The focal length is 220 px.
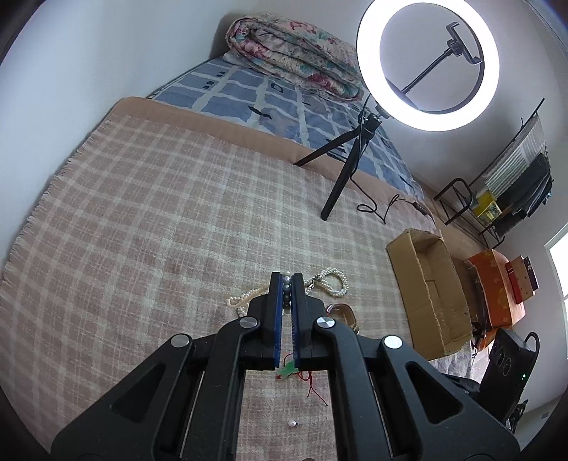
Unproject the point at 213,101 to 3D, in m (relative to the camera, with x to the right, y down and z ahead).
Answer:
(-0.193, -0.330, 0.506)

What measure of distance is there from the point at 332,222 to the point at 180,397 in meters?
0.37

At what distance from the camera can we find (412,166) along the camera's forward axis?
177.4cm

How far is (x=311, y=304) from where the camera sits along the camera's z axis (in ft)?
0.32

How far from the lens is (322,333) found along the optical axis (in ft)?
0.24

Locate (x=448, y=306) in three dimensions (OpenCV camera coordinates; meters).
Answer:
(0.376, 0.191, 0.374)

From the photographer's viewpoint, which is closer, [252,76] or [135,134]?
[135,134]

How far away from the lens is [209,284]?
237 mm

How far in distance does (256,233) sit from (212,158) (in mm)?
161

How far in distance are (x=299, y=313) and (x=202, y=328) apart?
0.547ft

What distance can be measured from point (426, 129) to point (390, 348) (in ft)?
1.20

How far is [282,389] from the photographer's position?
0.20 metres

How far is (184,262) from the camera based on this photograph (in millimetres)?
237

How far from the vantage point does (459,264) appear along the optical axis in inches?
51.45

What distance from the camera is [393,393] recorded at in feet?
0.14

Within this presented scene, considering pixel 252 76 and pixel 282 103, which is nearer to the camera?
pixel 282 103

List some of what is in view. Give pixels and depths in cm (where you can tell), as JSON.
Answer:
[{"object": "black metal rack", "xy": [455, 182], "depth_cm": 165.5}, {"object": "blue patterned sheet", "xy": [256, 96], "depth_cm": 62.8}, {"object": "pink checked blanket", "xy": [149, 213], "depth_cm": 24.8}, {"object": "lit ring light", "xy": [428, 64]}, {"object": "rolled floral quilt", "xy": [298, 53], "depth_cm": 76.5}]

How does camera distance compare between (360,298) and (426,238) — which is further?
(426,238)
